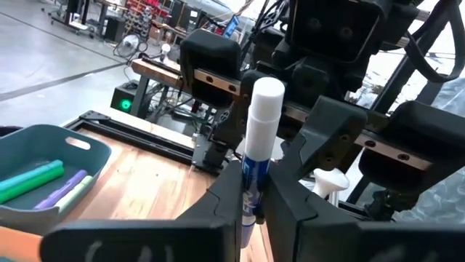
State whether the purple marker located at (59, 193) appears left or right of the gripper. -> For the purple marker located at (59, 193), it's left.
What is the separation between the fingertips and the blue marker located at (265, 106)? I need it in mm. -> Approximately 45 mm.
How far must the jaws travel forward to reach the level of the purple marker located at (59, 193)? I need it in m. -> Still 0.238 m.
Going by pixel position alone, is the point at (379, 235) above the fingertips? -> No.
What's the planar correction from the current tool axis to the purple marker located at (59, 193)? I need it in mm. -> Move 307 mm to the left and 175 mm down.
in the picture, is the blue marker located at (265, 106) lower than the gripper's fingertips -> No.
